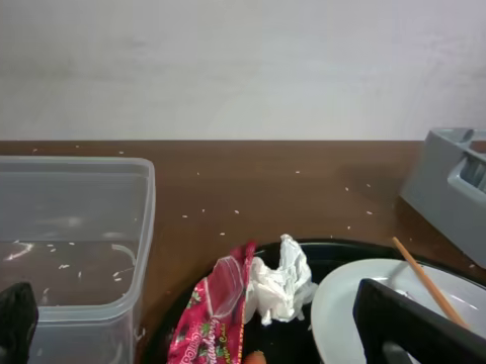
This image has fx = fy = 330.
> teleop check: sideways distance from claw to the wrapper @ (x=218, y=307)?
right 1.7 cm
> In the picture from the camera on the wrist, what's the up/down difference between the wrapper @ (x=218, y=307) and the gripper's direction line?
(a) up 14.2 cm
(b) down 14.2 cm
b
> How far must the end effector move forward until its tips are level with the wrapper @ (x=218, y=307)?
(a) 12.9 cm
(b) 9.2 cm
a
